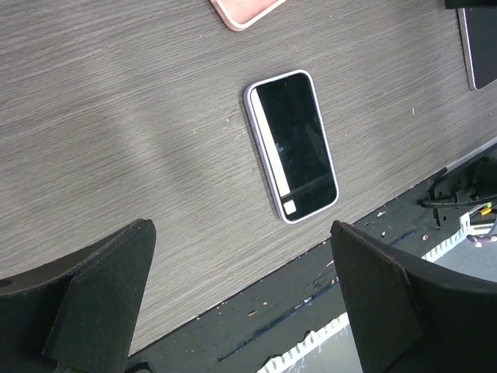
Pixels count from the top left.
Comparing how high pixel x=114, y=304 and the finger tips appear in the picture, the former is lower.
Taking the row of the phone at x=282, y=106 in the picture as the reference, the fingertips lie below it.
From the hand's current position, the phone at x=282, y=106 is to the right.
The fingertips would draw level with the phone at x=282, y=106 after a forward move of 17.5 cm.
